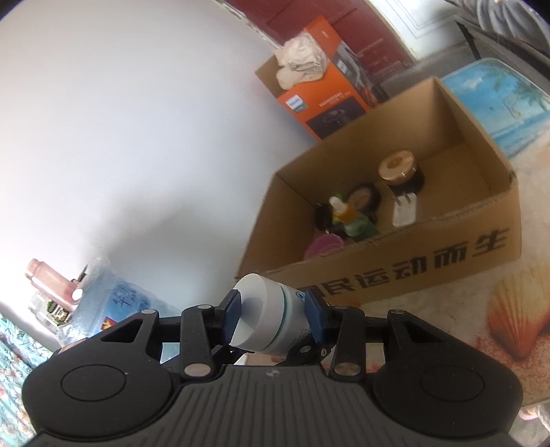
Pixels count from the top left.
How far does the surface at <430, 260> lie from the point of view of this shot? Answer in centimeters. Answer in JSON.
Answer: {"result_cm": 17.3}
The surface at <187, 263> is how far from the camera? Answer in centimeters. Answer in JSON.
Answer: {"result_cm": 91.4}
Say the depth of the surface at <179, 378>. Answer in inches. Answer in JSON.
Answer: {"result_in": 2.2}
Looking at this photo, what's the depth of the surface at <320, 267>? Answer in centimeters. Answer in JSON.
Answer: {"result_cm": 21.5}
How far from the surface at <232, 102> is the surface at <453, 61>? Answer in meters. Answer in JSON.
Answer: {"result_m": 1.457}
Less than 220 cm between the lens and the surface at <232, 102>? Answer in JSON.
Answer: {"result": true}
